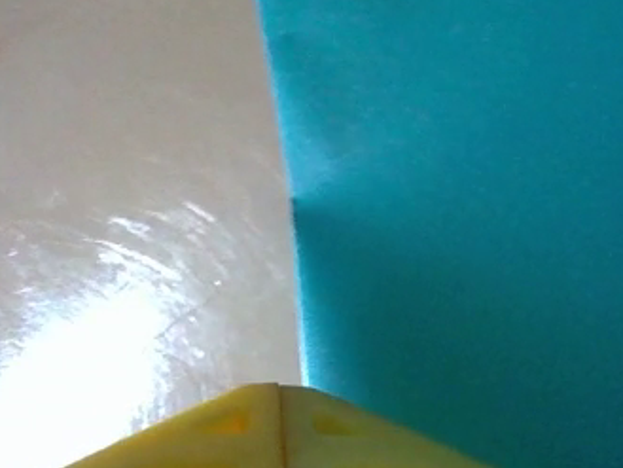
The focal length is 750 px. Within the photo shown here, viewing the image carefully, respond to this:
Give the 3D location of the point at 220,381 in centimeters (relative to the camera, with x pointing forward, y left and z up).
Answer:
(15.9, 1.9, -3.1)

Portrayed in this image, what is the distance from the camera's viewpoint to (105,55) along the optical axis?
0.404 feet

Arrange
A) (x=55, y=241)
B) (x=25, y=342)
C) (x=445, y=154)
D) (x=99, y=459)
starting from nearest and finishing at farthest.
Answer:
(x=99, y=459) → (x=445, y=154) → (x=55, y=241) → (x=25, y=342)

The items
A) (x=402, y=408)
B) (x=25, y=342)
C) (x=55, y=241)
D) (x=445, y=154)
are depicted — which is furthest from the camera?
(x=25, y=342)

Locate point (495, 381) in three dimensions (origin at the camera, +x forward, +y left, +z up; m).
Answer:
(0.114, -0.027, -0.021)

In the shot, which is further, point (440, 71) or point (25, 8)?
point (25, 8)

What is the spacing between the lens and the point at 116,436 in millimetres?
207

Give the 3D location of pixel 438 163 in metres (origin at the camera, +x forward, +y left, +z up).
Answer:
(0.098, -0.017, 0.009)

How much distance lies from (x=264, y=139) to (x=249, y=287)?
1.29 inches

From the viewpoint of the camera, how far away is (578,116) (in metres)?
0.084

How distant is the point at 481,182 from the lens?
96 mm

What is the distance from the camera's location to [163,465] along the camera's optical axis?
7.3 centimetres

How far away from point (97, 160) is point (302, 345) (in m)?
0.052

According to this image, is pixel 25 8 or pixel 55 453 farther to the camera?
pixel 55 453

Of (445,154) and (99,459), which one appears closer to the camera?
(99,459)

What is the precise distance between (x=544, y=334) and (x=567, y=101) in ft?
0.114

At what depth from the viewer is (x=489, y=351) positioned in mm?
111

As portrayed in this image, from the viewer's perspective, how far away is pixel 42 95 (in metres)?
0.139

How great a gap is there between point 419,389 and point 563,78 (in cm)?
5.9

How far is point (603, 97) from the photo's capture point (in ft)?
0.266

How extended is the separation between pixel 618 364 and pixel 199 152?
0.229ft

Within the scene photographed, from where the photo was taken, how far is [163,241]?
0.143 metres

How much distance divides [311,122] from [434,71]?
0.072ft
